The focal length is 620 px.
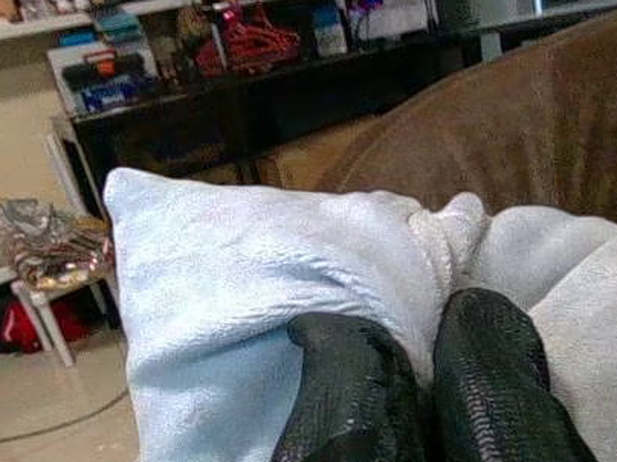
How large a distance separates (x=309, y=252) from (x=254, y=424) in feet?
0.098

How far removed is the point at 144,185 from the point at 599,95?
60.9 centimetres

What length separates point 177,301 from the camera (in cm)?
11.6

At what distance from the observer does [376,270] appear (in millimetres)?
100

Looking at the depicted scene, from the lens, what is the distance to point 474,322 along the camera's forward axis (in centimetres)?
8.0

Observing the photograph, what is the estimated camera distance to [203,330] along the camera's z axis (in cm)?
10.4

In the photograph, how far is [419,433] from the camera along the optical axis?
0.066 metres

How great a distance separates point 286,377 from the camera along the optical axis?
99 mm

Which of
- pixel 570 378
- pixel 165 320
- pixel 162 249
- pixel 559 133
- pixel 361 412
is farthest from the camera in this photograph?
pixel 559 133

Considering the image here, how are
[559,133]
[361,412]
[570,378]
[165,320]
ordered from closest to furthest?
[361,412] → [570,378] → [165,320] → [559,133]

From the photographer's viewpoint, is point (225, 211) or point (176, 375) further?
point (225, 211)

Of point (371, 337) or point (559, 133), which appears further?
point (559, 133)

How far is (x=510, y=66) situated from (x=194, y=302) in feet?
2.271

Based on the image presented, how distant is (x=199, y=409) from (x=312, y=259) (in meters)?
0.031

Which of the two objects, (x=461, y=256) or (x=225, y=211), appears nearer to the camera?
(x=461, y=256)

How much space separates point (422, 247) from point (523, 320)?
0.115 ft

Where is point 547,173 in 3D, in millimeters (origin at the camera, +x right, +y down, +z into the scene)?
(264, -64, 669)

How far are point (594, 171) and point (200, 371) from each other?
62.4 centimetres

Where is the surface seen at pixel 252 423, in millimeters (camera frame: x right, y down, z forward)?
(-9, 32, 101)

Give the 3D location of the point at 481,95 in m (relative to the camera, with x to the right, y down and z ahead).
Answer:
(0.202, -0.158, 0.715)

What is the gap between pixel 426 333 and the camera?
90 millimetres

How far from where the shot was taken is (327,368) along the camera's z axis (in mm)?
75

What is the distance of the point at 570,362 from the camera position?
0.299 feet
